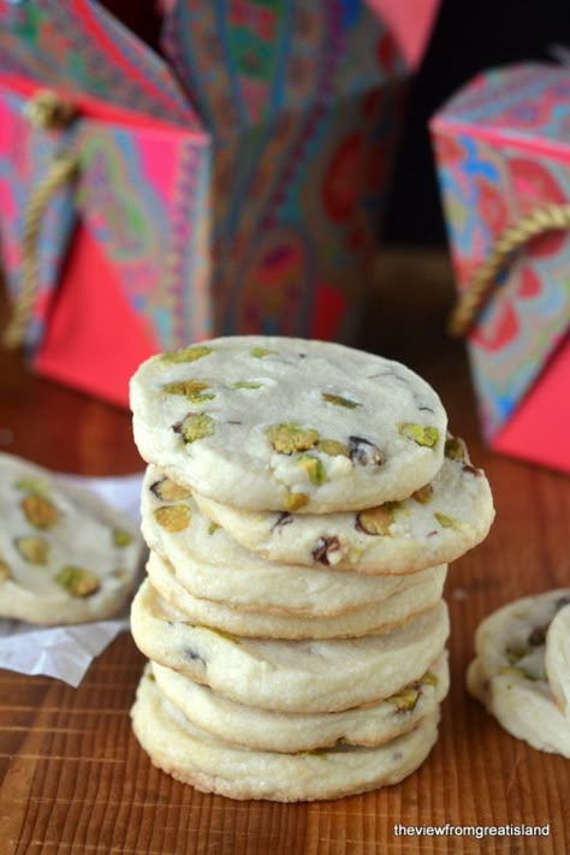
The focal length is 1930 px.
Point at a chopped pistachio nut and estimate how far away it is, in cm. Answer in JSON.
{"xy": [189, 390], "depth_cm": 37.0}
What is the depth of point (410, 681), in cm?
37.7
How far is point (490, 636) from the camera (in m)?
0.416
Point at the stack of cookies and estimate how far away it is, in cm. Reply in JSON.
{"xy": [294, 564], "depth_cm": 35.5}
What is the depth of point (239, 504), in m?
0.350
